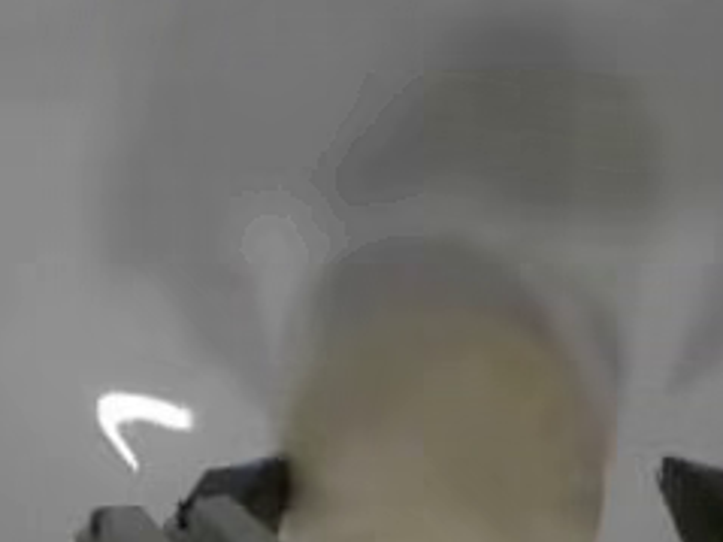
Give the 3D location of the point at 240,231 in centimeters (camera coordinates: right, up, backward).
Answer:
(-2.9, 1.0, -24.4)

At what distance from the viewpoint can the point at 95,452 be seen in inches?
9.62

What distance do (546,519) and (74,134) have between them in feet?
0.490

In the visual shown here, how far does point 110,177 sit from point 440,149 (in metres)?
0.080

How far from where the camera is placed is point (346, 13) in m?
0.241

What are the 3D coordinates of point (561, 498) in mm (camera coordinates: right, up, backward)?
(51, -57, -249)

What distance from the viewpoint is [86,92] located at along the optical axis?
9.45 inches

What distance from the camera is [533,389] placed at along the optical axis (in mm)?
248

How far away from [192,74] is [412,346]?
85 mm

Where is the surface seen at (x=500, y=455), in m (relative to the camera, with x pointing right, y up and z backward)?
(0.035, -0.046, -0.247)

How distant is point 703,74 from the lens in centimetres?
24.2

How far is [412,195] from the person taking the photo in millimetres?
245

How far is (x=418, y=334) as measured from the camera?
24.7 cm

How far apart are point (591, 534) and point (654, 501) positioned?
0.018m

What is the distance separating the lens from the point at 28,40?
23.8 centimetres

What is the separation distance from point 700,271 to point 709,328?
0.015m

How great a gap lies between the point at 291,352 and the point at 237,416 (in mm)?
20

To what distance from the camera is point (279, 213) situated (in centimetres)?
24.4
